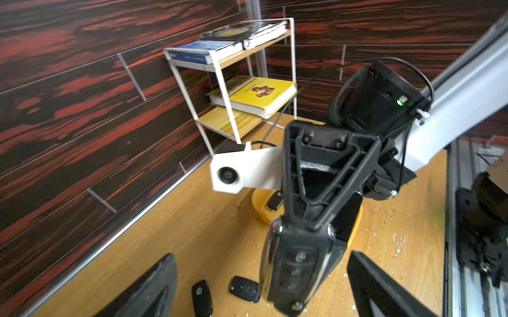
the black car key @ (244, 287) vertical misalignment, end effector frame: down: 29.4 centimetres
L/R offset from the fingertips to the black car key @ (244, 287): left: 3.3 centimetres
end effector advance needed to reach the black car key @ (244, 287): 15.1 centimetres
